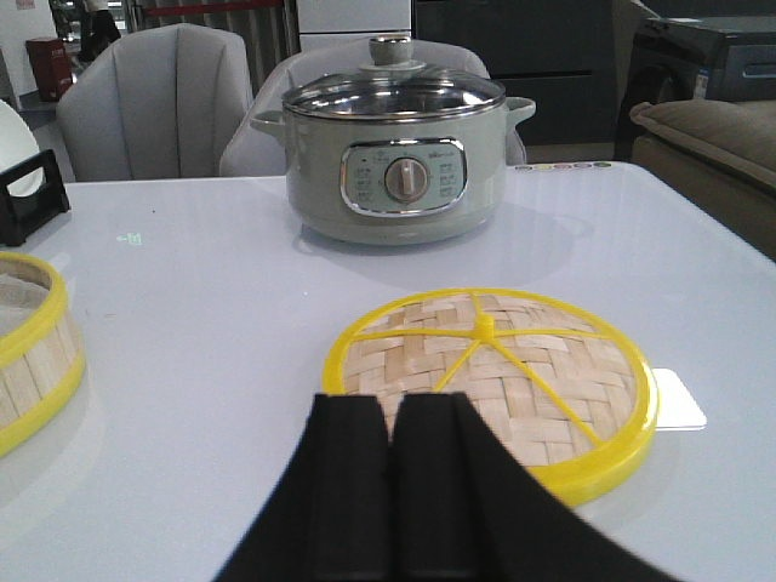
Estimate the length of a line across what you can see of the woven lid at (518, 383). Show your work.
Physical size ~ 21.6 cm
Opposite edges: (360, 318), (651, 438)
Size in pixels = sqrt((651 - 360)**2 + (438 - 318)**2) = 315 px
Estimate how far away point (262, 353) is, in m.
0.46
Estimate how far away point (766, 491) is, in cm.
32.6
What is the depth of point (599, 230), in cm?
65.6
